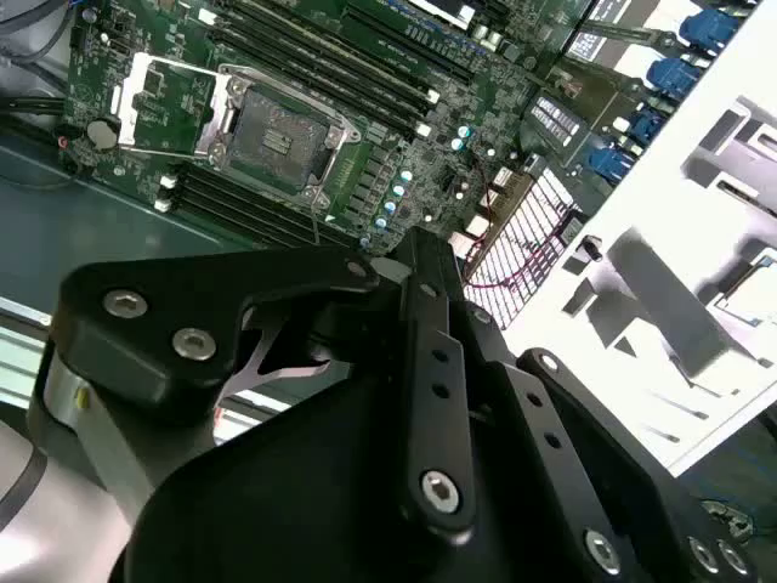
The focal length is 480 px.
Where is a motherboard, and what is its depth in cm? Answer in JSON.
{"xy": [273, 122], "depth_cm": 33.0}
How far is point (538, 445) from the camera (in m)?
0.082
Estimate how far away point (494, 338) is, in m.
0.125
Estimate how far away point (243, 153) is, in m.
0.342
